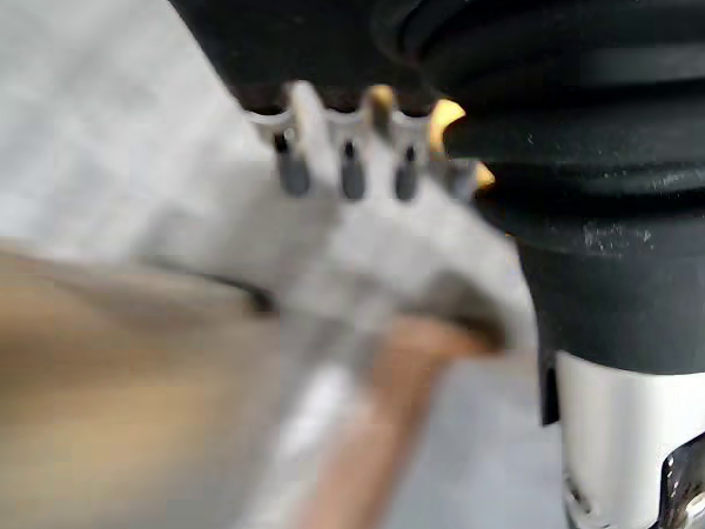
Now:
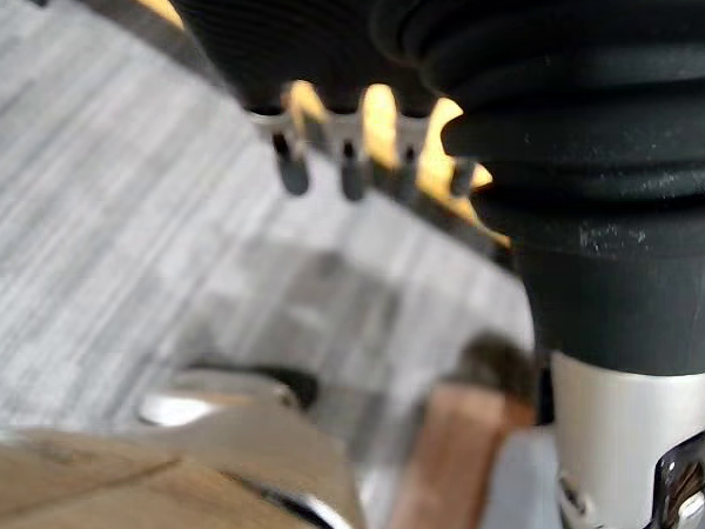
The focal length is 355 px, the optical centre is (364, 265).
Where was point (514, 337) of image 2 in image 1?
[476, 278]
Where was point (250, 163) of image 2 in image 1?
hidden
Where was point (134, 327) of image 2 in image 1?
[84, 225]
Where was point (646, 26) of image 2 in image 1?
on the gripper
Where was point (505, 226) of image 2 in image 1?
on the gripper
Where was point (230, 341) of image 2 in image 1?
[186, 251]
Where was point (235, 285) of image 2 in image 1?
[194, 195]
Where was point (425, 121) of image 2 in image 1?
on the gripper
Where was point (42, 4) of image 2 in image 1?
out of view
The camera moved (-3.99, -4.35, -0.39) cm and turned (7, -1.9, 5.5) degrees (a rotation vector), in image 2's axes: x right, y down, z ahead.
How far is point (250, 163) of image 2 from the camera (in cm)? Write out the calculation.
Match in image 1: hidden, so can't triangulate
Depth ≈ 57.1 cm
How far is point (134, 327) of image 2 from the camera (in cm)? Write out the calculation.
Match in image 1: (84, 225)
Lens distortion: small
Without the rotation = (84, 225) rotated by (-7, 1.9, -5.5) degrees = (103, 295)
Shift in y = 295 - 327 = -32 px
Pixels from centre = 295 - 265 = 30 px
Depth = (focal length × move down - pixels from centre × move ahead) / shift = (355 × (-4.35) - 30 × (-0.39)) / (-32) = (-1544.25 - (-11.7)) / (-32) = -1532.55 / (-32) = 47.9 cm
